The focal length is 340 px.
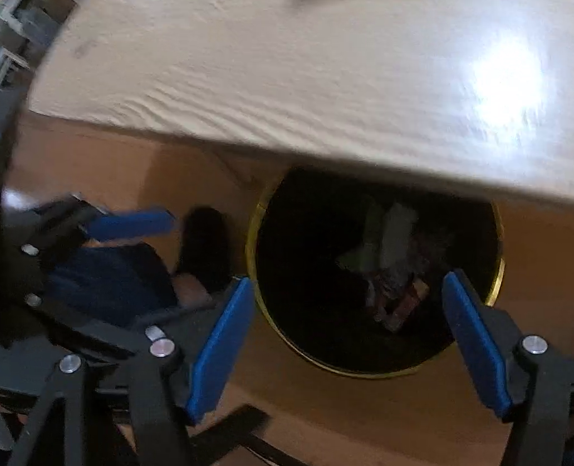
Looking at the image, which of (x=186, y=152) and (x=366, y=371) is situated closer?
(x=366, y=371)

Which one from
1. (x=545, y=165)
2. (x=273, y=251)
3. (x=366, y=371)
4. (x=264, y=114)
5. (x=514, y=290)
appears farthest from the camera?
(x=514, y=290)

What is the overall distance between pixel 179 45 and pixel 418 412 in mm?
563

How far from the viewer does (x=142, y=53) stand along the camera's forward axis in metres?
0.223

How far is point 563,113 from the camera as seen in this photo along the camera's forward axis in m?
0.087

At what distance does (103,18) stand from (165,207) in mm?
538

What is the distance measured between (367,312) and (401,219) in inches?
5.76

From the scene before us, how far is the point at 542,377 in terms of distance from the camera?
0.057 m

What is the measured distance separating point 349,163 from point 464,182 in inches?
1.71

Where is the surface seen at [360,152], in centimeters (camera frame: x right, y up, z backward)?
(2.7, 3.0, -12.2)

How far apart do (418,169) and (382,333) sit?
1.317 feet

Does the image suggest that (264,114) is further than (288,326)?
No

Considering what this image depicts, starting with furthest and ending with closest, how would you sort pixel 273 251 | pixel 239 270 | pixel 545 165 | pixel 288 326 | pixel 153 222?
pixel 239 270
pixel 273 251
pixel 288 326
pixel 153 222
pixel 545 165

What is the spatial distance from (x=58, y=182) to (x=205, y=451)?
1.259 meters

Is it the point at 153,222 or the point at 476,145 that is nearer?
the point at 476,145

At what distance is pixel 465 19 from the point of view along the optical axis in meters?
0.111

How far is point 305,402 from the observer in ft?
1.814

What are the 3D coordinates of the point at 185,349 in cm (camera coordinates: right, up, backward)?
(-2.8, -3.1, -8.5)

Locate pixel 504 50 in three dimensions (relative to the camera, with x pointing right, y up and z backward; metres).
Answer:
(0.085, 0.072, -0.101)

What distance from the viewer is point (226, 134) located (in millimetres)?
156

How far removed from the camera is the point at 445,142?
0.352 ft

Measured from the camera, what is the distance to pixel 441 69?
11.3 cm

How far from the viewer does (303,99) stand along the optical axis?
139mm
